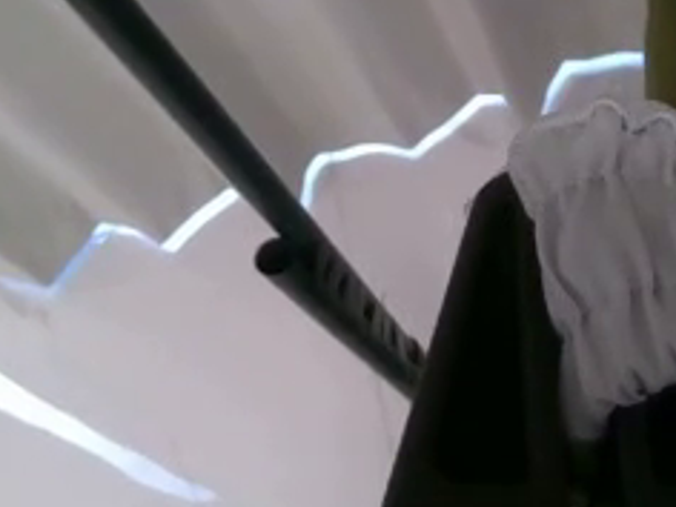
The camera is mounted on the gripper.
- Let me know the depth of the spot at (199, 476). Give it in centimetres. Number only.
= 134.4
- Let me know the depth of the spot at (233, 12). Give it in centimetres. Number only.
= 121.3
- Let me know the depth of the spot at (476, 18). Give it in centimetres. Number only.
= 119.6
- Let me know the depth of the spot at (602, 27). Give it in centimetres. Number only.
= 131.8
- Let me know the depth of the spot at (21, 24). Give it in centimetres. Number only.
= 115.3
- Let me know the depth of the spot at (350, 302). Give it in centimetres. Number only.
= 61.4
